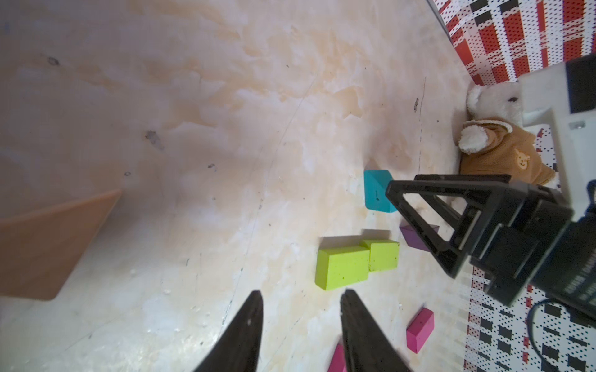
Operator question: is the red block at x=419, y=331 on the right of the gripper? Yes
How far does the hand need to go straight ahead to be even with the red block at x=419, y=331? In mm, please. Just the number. 117
